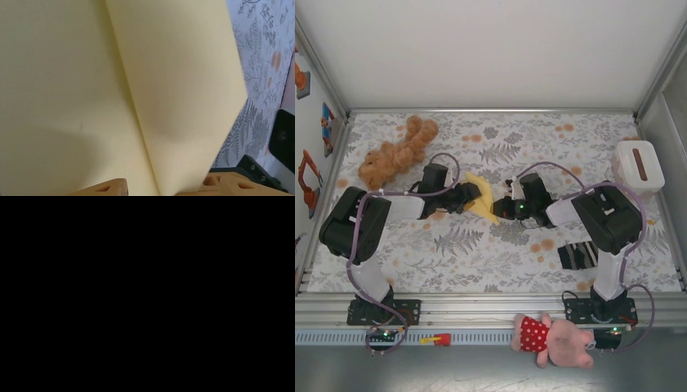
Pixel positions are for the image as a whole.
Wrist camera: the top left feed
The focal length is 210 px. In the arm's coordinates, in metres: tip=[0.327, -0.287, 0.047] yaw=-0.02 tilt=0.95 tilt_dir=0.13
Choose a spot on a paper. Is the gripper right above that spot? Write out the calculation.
Paper: pixel (108, 87)
Where the gripper would land: (118, 161)
Error right in the picture ≈ -0.002 m
Error up in the picture ≈ 0.041 m
Picture right, in the arm's axes = (cos(yaw), sin(yaw)) = (cos(-0.02), sin(-0.02)) = (1.000, -0.020)
Picture up, in the arm's axes = (-sin(yaw), cos(yaw)) = (0.020, 1.000)
Move = error right × picture right + error up × picture up = -0.002 × (1.000, -0.020) + 0.041 × (0.020, 1.000) = (-0.001, 0.041) m
New position = tip + move = (0.327, -0.287) + (-0.001, 0.041) = (0.326, -0.246) m
Length of the move = √((-0.001)² + 0.041²) = 0.041 m
Lined up (within 0.02 m)? 0.041 ≥ 0.02, so no
